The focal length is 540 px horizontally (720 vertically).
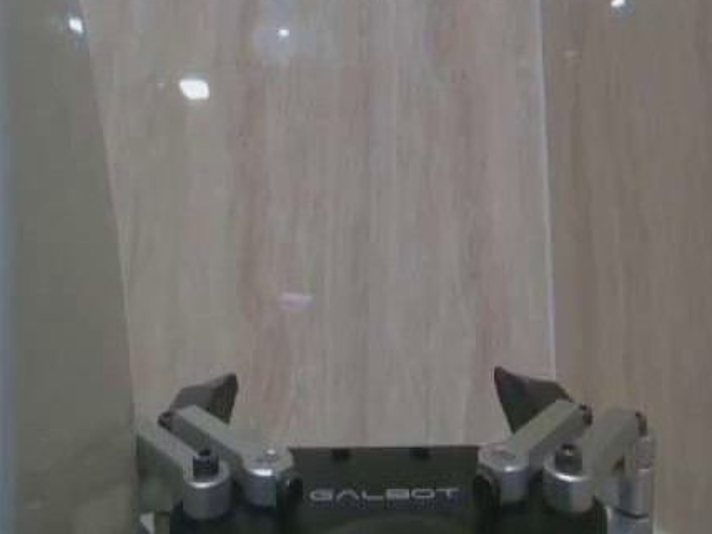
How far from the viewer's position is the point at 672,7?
1.275 feet

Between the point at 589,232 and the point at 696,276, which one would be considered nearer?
the point at 696,276

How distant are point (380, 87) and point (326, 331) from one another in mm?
196

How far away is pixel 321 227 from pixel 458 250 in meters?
0.137

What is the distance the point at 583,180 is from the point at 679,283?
0.144 meters

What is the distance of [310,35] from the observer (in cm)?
55.4

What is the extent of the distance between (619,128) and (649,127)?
0.124 feet

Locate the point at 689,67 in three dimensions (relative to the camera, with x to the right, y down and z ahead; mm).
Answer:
(234, -105, 371)

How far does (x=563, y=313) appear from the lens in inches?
20.69

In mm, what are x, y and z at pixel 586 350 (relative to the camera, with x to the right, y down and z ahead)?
(208, 55, 490)

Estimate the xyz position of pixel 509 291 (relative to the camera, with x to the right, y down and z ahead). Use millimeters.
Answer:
(153, 18, 537)

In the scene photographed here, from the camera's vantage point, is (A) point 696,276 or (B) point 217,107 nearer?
(A) point 696,276

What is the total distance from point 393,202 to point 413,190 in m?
0.022

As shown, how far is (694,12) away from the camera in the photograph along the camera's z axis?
0.368 m

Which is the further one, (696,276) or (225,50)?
(225,50)

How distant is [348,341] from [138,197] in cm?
22.8

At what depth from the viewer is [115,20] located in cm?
53.5

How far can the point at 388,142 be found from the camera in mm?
546

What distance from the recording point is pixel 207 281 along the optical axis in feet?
1.690

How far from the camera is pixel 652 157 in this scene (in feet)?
1.350

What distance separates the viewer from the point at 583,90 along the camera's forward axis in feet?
1.665
